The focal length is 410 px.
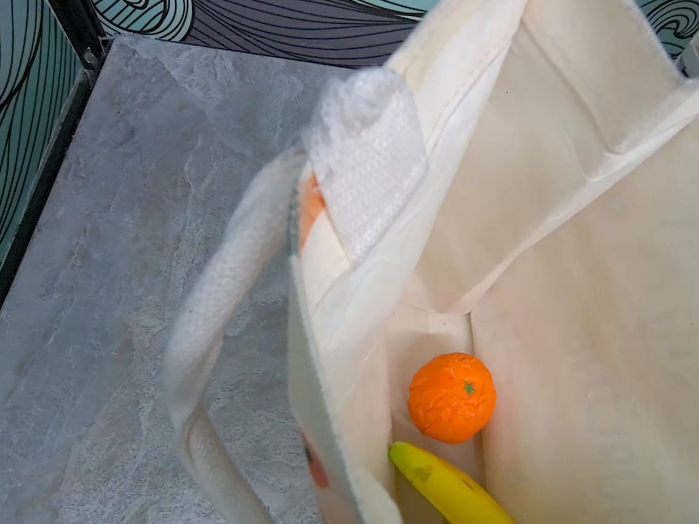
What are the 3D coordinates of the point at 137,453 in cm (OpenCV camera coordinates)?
(-16.1, 13.9, 32.3)

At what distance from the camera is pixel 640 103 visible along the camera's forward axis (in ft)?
0.414

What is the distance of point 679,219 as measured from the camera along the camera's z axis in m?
0.165

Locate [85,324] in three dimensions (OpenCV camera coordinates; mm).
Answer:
(-221, 52, 372)

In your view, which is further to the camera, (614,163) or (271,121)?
(271,121)

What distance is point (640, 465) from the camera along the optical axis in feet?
0.708

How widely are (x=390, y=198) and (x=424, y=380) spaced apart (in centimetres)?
23.4

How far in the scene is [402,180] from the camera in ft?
0.364

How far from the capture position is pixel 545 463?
26.7cm

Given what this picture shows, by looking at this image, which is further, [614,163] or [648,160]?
[648,160]

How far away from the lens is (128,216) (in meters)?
0.427

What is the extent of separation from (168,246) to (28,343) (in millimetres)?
129

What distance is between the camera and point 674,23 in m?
0.509

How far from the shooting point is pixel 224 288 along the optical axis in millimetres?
94

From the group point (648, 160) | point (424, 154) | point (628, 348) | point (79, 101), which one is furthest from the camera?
point (79, 101)

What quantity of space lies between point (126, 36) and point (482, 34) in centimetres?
54.9

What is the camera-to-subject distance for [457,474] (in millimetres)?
268

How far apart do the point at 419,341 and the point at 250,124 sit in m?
0.305

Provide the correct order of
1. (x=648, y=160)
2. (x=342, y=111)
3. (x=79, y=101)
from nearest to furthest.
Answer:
(x=342, y=111) < (x=648, y=160) < (x=79, y=101)

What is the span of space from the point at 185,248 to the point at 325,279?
341mm

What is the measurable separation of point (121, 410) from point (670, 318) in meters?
0.383

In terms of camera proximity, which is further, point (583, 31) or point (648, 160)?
point (648, 160)

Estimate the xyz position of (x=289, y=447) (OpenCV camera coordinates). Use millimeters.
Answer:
(-47, 142, 328)
